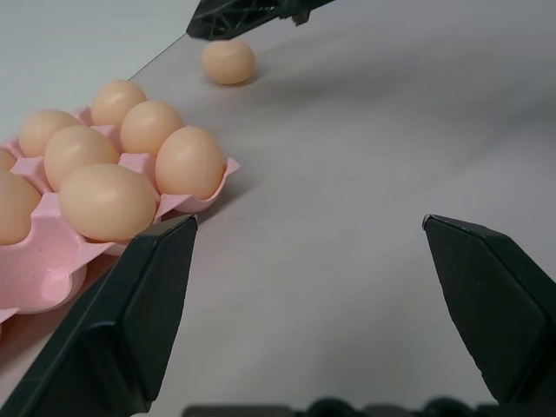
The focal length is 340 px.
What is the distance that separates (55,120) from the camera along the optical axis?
0.214m

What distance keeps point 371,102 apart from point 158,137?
16.8 cm

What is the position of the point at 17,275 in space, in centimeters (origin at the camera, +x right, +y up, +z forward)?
(-13.0, -3.3, 16.9)

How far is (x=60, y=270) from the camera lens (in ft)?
0.573

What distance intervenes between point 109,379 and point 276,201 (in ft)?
0.532

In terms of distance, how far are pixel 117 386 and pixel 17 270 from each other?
0.148 m

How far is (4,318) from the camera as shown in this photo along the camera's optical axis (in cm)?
14.3

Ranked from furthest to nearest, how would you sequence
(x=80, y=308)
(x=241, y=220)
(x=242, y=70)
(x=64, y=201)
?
(x=242, y=70) → (x=241, y=220) → (x=64, y=201) → (x=80, y=308)

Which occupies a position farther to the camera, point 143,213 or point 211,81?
point 211,81

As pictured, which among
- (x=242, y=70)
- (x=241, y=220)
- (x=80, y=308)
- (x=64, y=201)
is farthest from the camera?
(x=242, y=70)

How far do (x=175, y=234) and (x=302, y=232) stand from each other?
0.123 m

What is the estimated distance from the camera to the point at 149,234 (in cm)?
7.8

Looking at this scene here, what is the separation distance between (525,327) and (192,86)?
1.039ft

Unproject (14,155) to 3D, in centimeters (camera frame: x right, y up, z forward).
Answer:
(-17.1, 3.5, 21.9)

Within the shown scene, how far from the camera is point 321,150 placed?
24.4cm

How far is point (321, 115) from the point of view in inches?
10.62

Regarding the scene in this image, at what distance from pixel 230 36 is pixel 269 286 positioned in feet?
0.543

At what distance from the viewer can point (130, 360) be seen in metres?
0.062

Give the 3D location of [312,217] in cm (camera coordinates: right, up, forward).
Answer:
(2.1, -0.4, 20.5)

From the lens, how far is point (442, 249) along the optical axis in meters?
0.094

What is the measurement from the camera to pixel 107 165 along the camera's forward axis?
6.88 inches

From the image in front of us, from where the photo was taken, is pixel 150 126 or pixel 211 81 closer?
pixel 150 126

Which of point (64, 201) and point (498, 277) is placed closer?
point (498, 277)
